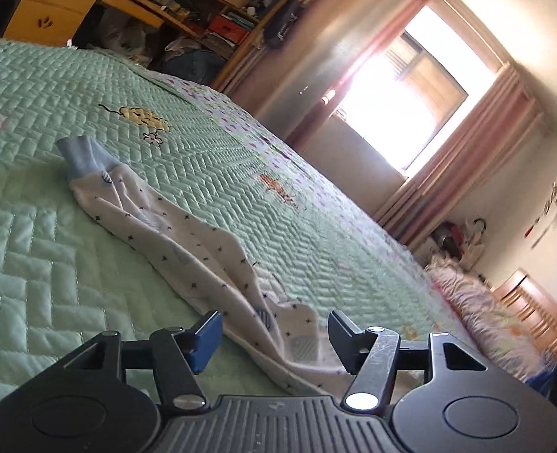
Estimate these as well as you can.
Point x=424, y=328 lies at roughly 55 centimeters from the camera.
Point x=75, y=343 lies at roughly 10 centimeters from the camera.
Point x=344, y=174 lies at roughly 233 centimeters from the camera.
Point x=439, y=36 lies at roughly 204 centimeters from the camera.
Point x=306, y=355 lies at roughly 21 centimeters from the camera.
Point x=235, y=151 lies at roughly 60 centimeters from the camera.
